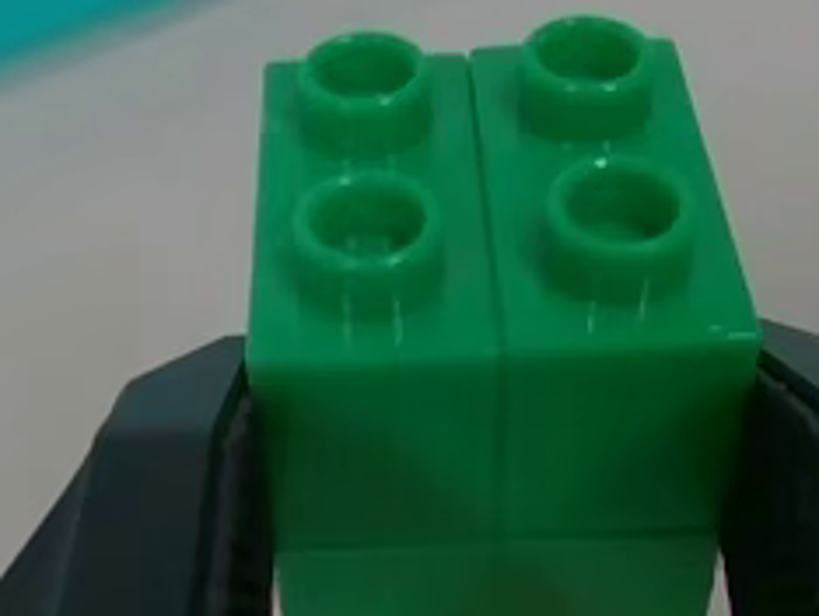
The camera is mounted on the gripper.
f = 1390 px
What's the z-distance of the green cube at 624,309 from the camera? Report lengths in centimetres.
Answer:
8.6
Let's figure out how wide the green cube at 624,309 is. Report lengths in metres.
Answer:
0.016
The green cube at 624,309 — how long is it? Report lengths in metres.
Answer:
0.037
